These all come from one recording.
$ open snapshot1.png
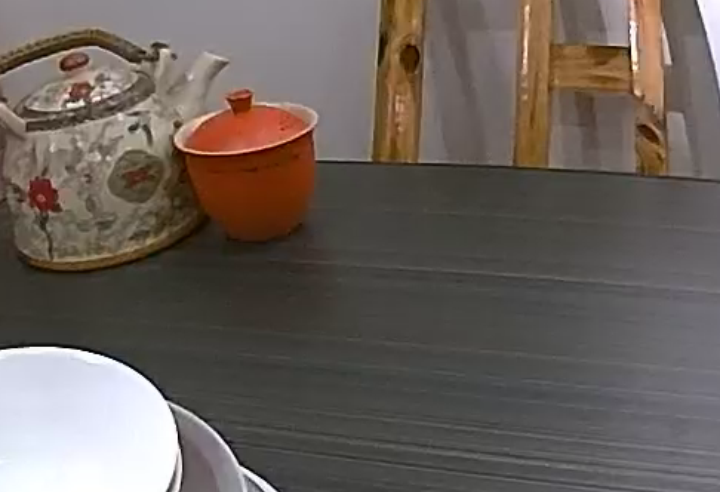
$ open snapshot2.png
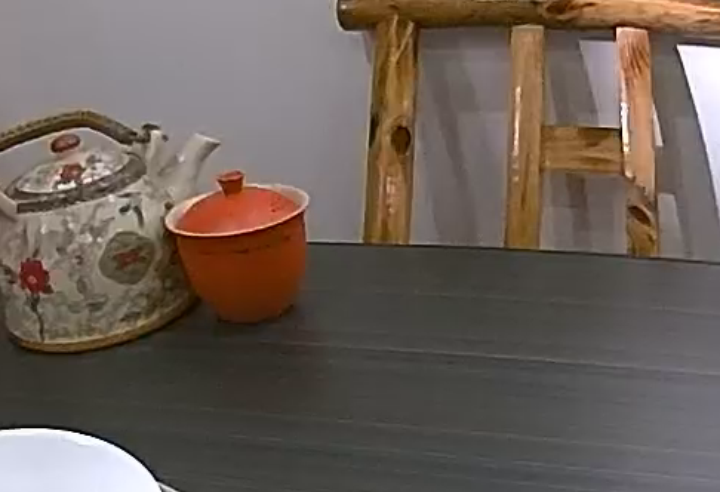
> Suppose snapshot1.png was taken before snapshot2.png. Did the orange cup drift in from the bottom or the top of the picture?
the top
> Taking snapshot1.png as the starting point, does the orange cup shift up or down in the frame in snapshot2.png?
down
